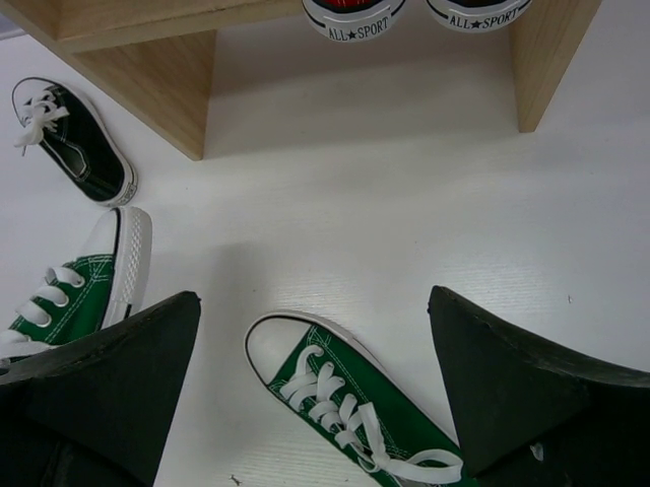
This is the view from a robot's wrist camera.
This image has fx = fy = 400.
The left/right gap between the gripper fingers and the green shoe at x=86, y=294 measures 17 centimeters to the left.
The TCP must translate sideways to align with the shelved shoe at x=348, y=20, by 2 centimeters to the right.
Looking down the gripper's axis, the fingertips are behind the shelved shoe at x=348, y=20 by 15 centimeters.
